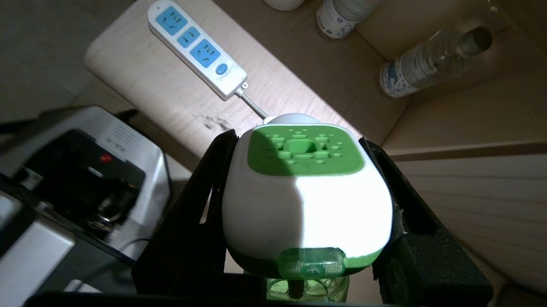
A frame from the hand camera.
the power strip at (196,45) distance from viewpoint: 16.2 in
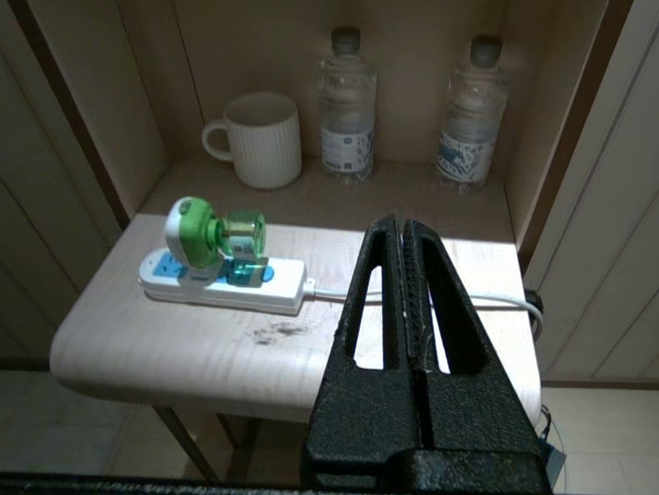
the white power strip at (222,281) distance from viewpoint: 18.8 in
